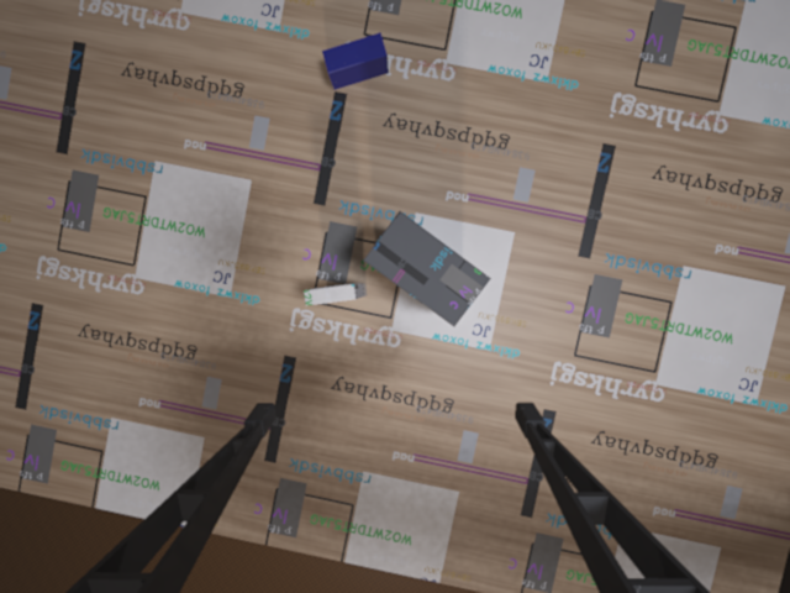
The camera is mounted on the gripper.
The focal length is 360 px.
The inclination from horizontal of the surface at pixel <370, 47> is 0 deg.
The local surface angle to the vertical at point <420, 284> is 90 deg.
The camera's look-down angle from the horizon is 87 deg.
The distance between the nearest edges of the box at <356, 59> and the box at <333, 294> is 19.3 centimetres.
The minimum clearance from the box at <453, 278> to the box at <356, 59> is 15.4 centimetres.
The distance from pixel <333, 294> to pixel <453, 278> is 9.4 centimetres.
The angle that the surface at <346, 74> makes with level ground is 89 deg.
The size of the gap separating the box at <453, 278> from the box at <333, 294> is 1.9 centimetres.
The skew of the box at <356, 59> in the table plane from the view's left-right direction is 16 deg.
